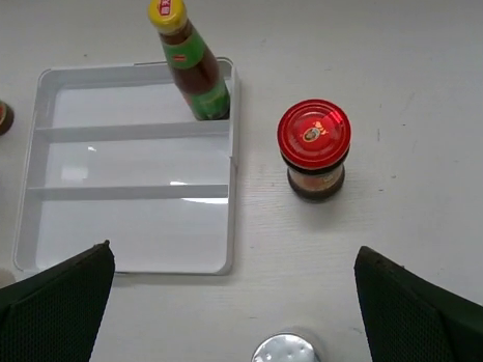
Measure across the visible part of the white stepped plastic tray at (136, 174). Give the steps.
Actual size ≈ 26.8 cm
Edges: (125, 272), (128, 66)
Size in pixels = √((128 − 125)² + (272 − 66)²) = 206 px
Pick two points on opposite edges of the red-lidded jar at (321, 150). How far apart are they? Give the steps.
Actual size ≈ 6.0 cm
Edges: (280, 150), (348, 150)
Size in pixels = 348 − 280 = 68 px
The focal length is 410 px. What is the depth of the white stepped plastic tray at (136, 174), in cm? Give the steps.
Distance from the camera = focal length × actual size ÷ size in pixels = 410 × 26.8 ÷ 206 = 53.3 cm
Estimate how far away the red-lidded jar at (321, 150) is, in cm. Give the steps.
Distance from the camera = focal length × actual size ÷ size in pixels = 410 × 6.0 ÷ 68 = 36.2 cm
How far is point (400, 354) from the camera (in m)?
0.104
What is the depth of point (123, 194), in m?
0.521
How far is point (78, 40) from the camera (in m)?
0.601
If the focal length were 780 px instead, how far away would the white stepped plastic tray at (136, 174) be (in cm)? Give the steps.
Distance from the camera = focal length × actual size ÷ size in pixels = 780 × 26.8 ÷ 206 = 101.5 cm
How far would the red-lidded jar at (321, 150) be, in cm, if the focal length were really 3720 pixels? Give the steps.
Distance from the camera = focal length × actual size ÷ size in pixels = 3720 × 6.0 ÷ 68 = 328.2 cm
